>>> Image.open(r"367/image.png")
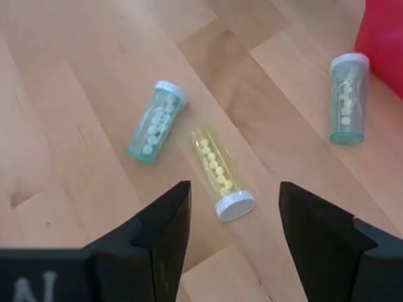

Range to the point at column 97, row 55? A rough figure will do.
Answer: approximately 26 centimeters
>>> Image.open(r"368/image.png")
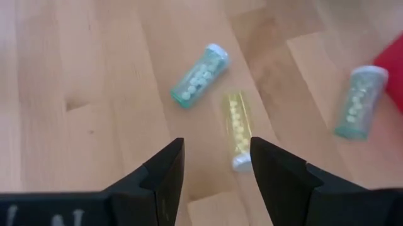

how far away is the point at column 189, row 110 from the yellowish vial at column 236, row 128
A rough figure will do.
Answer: approximately 5 centimeters
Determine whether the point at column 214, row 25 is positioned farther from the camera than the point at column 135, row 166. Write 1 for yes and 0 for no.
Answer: 1
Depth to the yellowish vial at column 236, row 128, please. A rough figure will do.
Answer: approximately 19 centimeters
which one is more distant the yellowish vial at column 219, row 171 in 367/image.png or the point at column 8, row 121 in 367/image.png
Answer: the point at column 8, row 121 in 367/image.png
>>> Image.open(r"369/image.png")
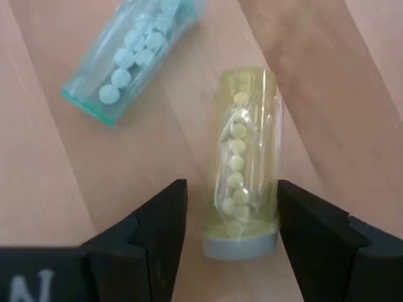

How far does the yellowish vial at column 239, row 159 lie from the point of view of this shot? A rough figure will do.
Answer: approximately 11 centimeters
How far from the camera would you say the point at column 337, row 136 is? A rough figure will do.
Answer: approximately 12 centimeters
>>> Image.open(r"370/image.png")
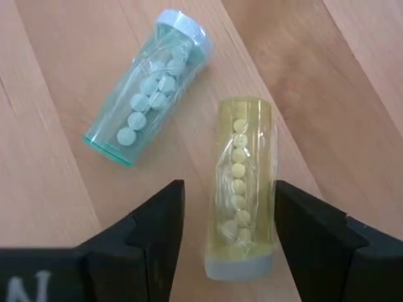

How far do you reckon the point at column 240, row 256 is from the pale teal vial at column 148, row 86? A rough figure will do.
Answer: approximately 8 centimeters
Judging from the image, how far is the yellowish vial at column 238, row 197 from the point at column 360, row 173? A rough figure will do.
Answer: approximately 6 centimeters
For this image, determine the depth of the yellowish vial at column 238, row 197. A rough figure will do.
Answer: approximately 11 centimeters
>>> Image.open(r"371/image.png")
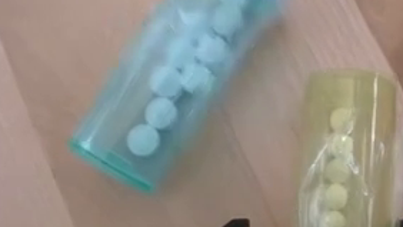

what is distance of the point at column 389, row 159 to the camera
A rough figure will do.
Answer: approximately 11 centimeters
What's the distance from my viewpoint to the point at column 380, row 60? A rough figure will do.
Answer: approximately 12 centimeters
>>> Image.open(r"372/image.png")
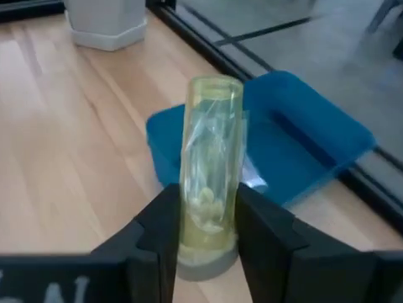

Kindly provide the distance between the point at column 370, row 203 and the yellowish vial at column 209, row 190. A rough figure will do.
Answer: approximately 26 centimeters
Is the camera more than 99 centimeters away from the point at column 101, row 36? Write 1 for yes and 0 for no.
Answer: 0
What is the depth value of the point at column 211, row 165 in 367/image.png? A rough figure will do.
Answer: approximately 21 centimeters
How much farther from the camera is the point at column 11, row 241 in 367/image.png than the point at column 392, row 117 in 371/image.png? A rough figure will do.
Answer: 10 centimeters
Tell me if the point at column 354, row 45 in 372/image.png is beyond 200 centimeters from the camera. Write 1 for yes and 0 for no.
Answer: 1
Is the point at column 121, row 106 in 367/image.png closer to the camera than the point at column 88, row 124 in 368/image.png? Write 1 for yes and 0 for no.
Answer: 0
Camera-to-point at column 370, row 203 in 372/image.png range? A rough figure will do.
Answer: approximately 29 centimeters
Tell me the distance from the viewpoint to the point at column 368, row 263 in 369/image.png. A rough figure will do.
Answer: approximately 5 centimeters
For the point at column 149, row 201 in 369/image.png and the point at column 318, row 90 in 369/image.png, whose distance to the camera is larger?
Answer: the point at column 318, row 90 in 369/image.png
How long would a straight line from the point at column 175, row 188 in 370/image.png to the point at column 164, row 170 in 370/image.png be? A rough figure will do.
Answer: approximately 2 centimeters
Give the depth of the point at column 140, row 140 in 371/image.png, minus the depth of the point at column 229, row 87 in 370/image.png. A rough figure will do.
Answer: -2 centimeters
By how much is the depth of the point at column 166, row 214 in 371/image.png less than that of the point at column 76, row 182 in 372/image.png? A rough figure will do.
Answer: 15 centimeters
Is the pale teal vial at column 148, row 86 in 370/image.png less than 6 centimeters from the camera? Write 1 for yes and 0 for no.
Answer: 0
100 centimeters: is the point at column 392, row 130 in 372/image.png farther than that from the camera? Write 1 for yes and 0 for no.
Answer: 1
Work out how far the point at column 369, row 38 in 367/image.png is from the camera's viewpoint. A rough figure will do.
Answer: approximately 19 centimeters
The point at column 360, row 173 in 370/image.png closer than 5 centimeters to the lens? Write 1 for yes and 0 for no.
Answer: 0
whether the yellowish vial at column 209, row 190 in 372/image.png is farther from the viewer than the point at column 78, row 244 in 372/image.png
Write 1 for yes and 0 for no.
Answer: 0
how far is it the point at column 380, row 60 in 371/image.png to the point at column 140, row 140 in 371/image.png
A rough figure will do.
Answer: approximately 7 centimeters
